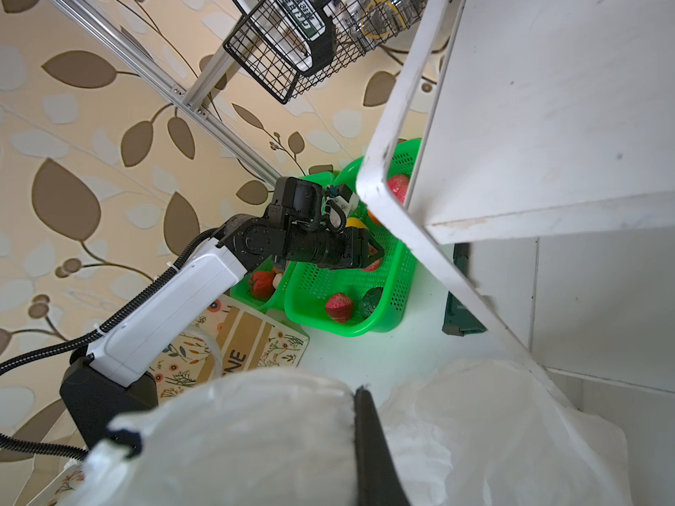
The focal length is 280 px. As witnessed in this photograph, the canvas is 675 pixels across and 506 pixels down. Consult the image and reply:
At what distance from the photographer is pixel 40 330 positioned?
0.587m

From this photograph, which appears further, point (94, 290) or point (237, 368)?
point (94, 290)

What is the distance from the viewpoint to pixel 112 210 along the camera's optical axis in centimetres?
65.6

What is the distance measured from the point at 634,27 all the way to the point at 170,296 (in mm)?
408

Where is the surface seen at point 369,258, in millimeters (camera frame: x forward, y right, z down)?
(524, 62, 8)

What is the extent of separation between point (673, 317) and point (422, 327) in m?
0.312

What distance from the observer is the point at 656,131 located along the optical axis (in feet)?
0.190

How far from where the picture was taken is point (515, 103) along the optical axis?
0.090m

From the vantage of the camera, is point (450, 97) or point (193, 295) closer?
point (450, 97)

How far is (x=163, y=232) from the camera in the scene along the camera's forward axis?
71.6 centimetres

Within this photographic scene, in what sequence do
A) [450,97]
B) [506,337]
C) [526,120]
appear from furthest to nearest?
[506,337]
[450,97]
[526,120]

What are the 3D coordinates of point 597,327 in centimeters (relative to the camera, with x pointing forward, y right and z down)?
(17.9, 17.3, 4.7)

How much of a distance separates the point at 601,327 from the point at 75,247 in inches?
32.99

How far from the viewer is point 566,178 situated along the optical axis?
0.068 metres

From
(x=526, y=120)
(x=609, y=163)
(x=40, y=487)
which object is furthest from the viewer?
(x=40, y=487)

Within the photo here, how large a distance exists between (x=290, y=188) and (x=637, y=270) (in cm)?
38.2

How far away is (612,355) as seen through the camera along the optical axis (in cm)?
16.8

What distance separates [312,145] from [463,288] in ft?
2.118

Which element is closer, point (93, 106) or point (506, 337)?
point (506, 337)

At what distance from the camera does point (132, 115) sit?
680 mm

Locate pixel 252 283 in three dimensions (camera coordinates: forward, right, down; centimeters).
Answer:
(78.7, -22.5, 7.5)

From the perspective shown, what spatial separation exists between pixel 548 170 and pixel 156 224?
80.3 centimetres

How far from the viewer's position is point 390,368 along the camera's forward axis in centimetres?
45.8
